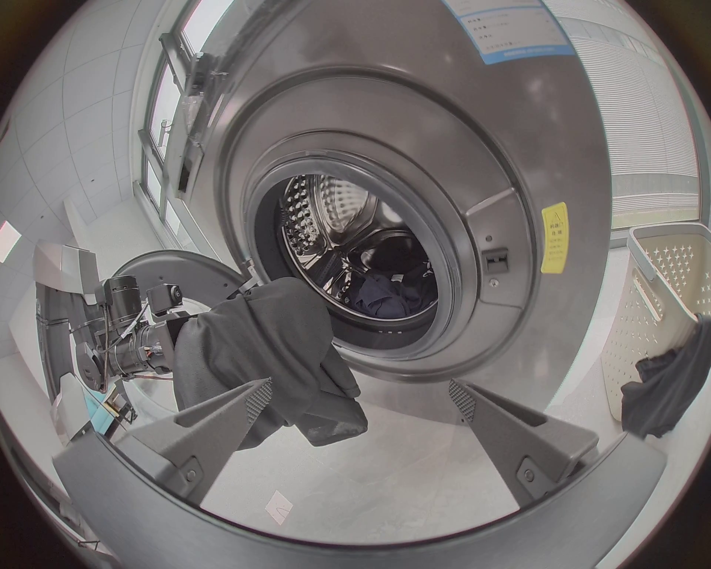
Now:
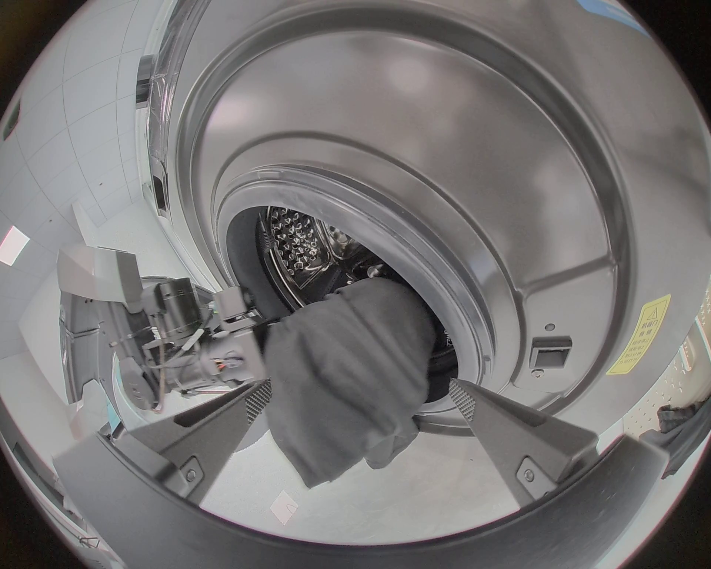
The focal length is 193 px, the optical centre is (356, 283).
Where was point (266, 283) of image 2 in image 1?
[279, 257]
